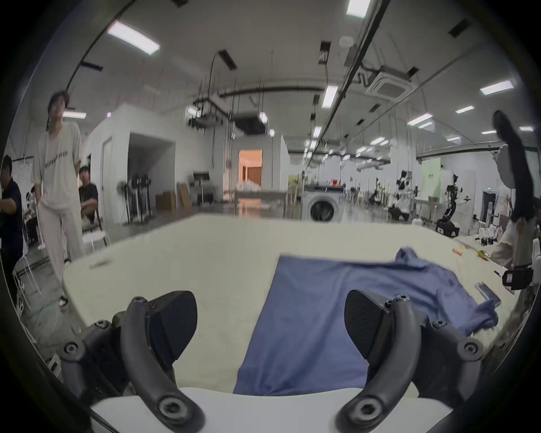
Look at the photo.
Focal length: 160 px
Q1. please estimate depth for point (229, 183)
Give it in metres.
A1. Point (229, 183) sits about 7.355m away.

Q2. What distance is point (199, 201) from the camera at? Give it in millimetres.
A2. Close to 5951mm.

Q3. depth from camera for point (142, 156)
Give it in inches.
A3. About 193.0in from the camera.

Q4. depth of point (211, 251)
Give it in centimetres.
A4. Roughly 60.1cm from the viewpoint.

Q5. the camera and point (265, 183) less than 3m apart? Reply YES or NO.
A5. NO.

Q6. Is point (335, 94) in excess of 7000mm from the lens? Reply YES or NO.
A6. NO.

